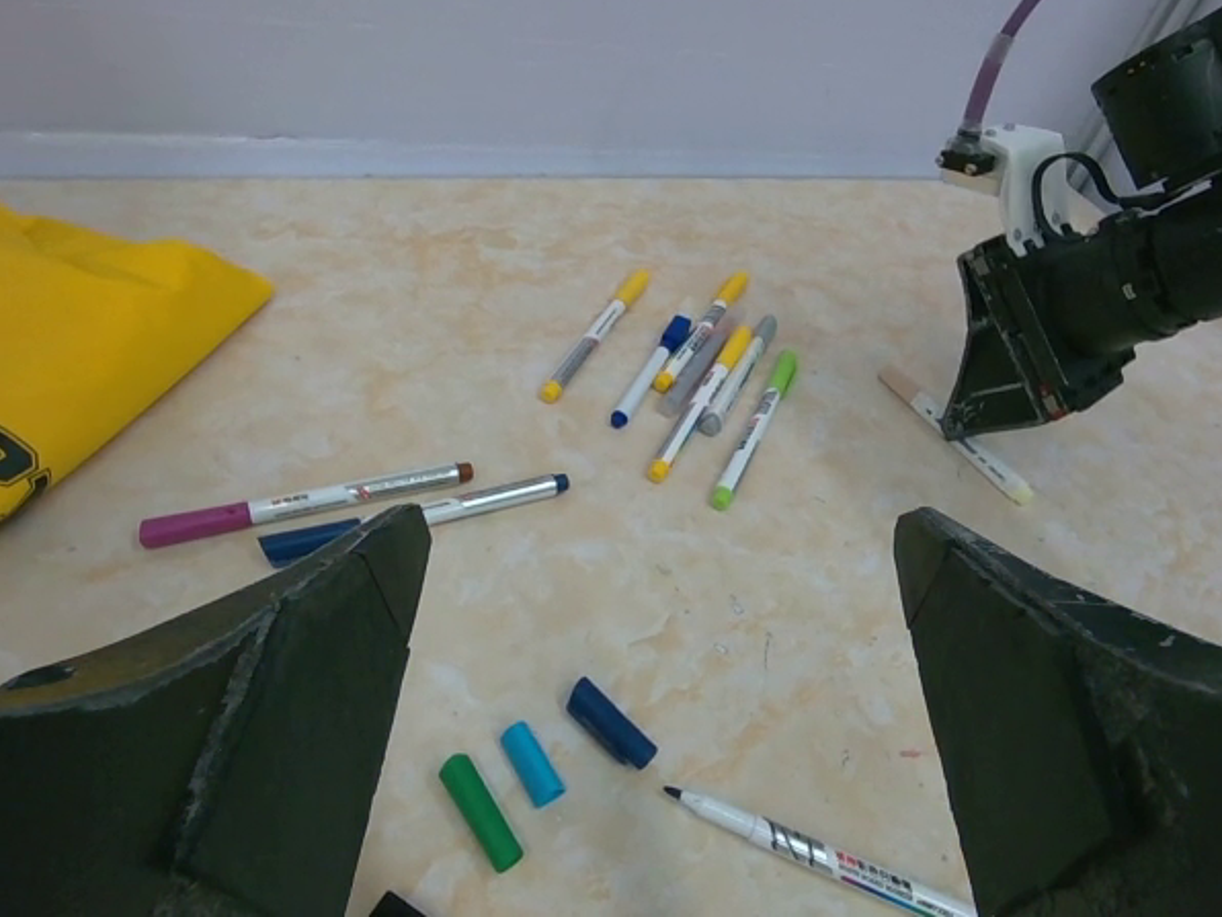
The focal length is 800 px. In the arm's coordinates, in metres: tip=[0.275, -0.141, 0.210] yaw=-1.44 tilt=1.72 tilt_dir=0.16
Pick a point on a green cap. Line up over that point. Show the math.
Green cap: pixel (458, 774)
Spot straight below the gripper: (557, 896)
Offset right in the image ≈ -0.040 m
Offset up in the image ≈ 0.033 m
Image right, in the arm's axes = (cos(yaw), sin(yaw)) = (cos(-1.44), sin(-1.44)) = (0.130, -0.991)
Image up, in the arm's axes = (-sin(yaw), cos(yaw)) = (0.991, 0.130)
Move = offset right × image right + offset up × image up = -0.040 × (0.130, -0.991) + 0.033 × (0.991, 0.130) = (0.028, 0.044) m
Goal = tip + move = (0.275, -0.141) + (0.028, 0.044) = (0.303, -0.097) m
Distance to move = √(0.028² + 0.044²) = 0.052 m
Already lined up (within 0.02 m)? 0.052 ≥ 0.02, so no
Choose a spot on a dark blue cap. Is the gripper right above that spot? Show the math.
Dark blue cap: pixel (591, 706)
Spot straight below the gripper: (557, 896)
Offset right in the image ≈ 0.006 m
Offset up in the image ≈ 0.066 m
Image right, in the arm's axes = (cos(yaw), sin(yaw)) = (cos(-1.44), sin(-1.44)) = (0.130, -0.991)
Image up, in the arm's axes = (-sin(yaw), cos(yaw)) = (0.991, 0.130)
Move = offset right × image right + offset up × image up = 0.006 × (0.130, -0.991) + 0.066 × (0.991, 0.130) = (0.066, 0.003) m
Goal = tip + move = (0.275, -0.141) + (0.066, 0.003) = (0.341, -0.138) m
Distance to move = √(0.066² + 0.003²) = 0.066 m
Lined up (within 0.02 m)? 0.066 ≥ 0.02, so no
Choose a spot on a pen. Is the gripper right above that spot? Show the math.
Pen: pixel (171, 528)
Spot straight below the gripper: (557, 896)
Offset right in the image ≈ -0.178 m
Offset up in the image ≈ 0.120 m
Image right, in the arm's axes = (cos(yaw), sin(yaw)) = (cos(-1.44), sin(-1.44)) = (0.130, -0.991)
Image up, in the arm's axes = (-sin(yaw), cos(yaw)) = (0.991, 0.130)
Move = offset right × image right + offset up × image up = -0.178 × (0.130, -0.991) + 0.120 × (0.991, 0.130) = (0.096, 0.192) m
Goal = tip + move = (0.275, -0.141) + (0.096, 0.192) = (0.371, 0.051) m
Distance to move = √(0.096² + 0.192²) = 0.215 m
Lined up (within 0.02 m)? 0.215 ≥ 0.02, so no
